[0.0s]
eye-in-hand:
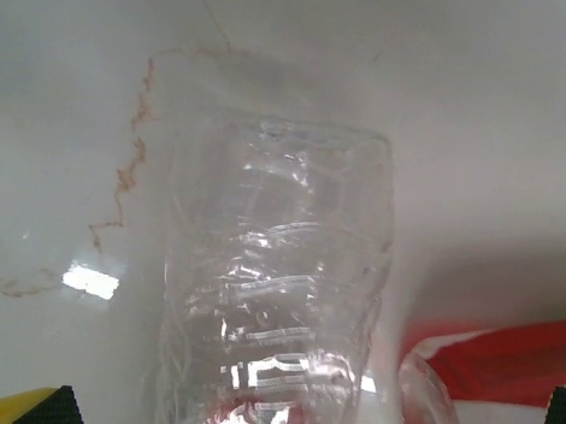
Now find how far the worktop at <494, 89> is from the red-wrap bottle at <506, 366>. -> 0.096 metres
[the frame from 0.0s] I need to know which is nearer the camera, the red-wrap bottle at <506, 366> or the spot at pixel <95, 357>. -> the red-wrap bottle at <506, 366>
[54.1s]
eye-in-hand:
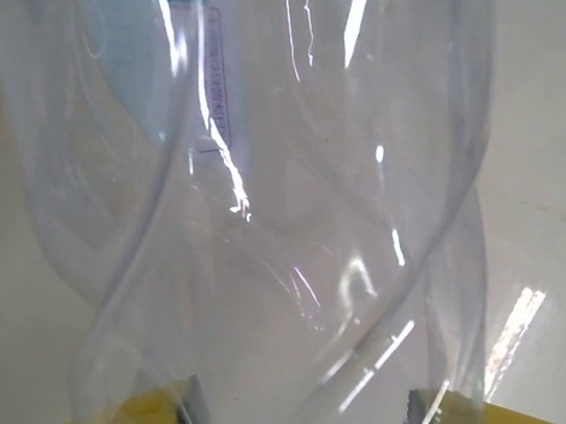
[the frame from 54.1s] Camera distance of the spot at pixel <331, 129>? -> 0.221 metres
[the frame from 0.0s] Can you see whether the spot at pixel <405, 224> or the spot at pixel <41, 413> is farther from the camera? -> the spot at pixel <405, 224>
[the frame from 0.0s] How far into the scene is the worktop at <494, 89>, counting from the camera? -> 0.166 metres
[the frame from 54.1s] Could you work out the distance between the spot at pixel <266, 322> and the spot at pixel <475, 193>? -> 0.113 metres
